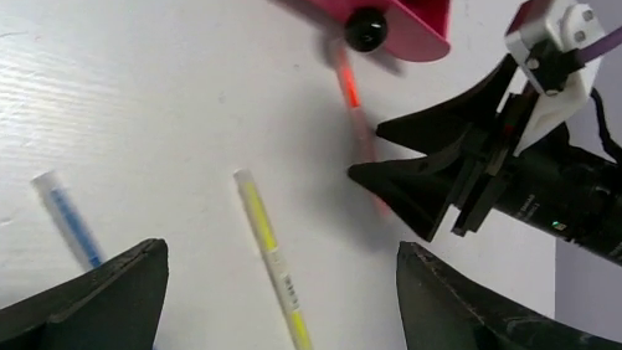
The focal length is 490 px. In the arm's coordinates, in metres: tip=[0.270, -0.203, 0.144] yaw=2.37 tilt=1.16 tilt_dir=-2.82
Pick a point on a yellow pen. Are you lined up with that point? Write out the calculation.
Yellow pen: pixel (283, 284)
Where the gripper would land if lowered straight down: (97, 242)
Offset right in the picture ≈ 0.121 m
Offset up in the picture ≈ -0.029 m
Picture right, in the arm's axes = (cos(yaw), sin(yaw)) = (cos(2.37), sin(2.37)) = (-0.717, 0.697)
Picture up, in the arm's axes = (-sin(yaw), cos(yaw)) = (-0.697, -0.717)
Move = offset right · picture right + offset up · picture up = 0.121 · (-0.717, 0.697) + (-0.029) · (-0.697, -0.717) = (-0.067, 0.105) m
New position = tip + move = (0.270, -0.203) + (-0.067, 0.105) = (0.203, -0.098) m
Distance to move = √((-0.067)² + 0.105²) = 0.125 m
Lined up (within 0.02 m)? 0.125 ≥ 0.02, so no
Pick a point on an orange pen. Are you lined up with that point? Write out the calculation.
Orange pen: pixel (347, 87)
Where the gripper would land if lowered straight down: (97, 242)
Offset right in the picture ≈ 0.184 m
Offset up in the picture ≈ 0.115 m
Picture right, in the arm's axes = (cos(yaw), sin(yaw)) = (cos(2.37), sin(2.37)) = (-0.717, 0.697)
Picture up, in the arm's axes = (-sin(yaw), cos(yaw)) = (-0.697, -0.717)
Move = offset right · picture right + offset up · picture up = 0.184 · (-0.717, 0.697) + 0.115 · (-0.697, -0.717) = (-0.212, 0.046) m
New position = tip + move = (0.270, -0.203) + (-0.212, 0.046) = (0.058, -0.157) m
Distance to move = √((-0.212)² + 0.046²) = 0.217 m
Lined up (within 0.02 m)? 0.217 ≥ 0.02, so no
